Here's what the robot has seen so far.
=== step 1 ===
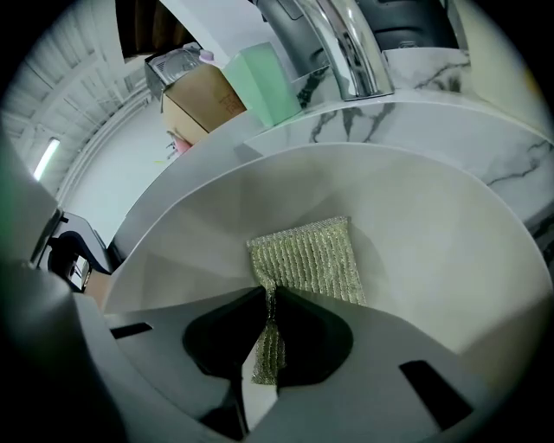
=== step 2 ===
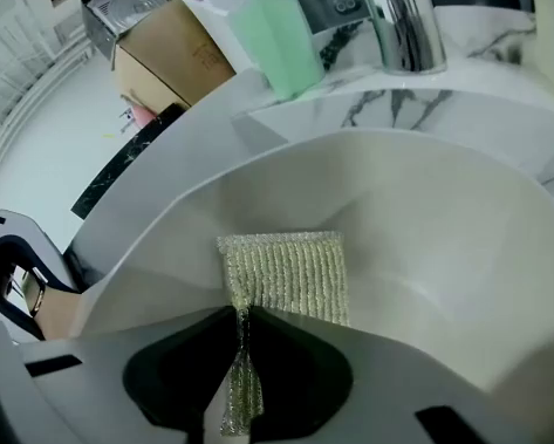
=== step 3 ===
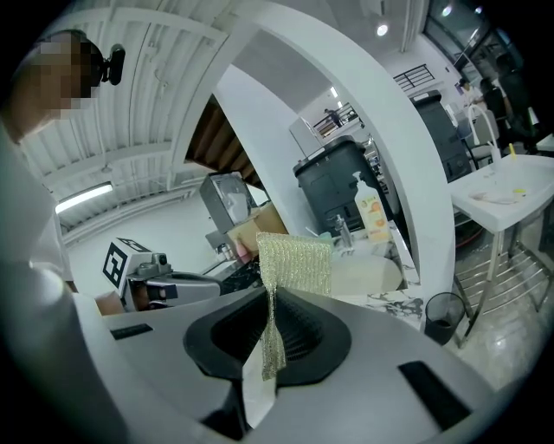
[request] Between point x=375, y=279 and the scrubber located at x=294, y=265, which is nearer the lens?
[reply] The scrubber located at x=294, y=265
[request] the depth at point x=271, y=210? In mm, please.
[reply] About 1149 mm
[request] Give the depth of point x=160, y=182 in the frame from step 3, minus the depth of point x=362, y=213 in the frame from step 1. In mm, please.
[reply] 2146 mm
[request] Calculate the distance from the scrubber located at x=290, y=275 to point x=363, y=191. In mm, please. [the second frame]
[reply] About 79 mm
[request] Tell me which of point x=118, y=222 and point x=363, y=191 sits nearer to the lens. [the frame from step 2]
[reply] Point x=363, y=191
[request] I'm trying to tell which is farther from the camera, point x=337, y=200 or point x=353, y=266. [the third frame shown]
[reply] Point x=337, y=200
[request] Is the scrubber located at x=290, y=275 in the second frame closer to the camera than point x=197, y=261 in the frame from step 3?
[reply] Yes
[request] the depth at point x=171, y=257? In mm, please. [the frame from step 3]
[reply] About 2476 mm
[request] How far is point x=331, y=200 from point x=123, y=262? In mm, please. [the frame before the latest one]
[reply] About 152 mm
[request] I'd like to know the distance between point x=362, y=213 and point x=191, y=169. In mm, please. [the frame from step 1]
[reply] About 225 mm
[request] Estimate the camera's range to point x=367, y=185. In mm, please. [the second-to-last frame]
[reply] About 122 mm
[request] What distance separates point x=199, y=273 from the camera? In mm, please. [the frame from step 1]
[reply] About 110 mm
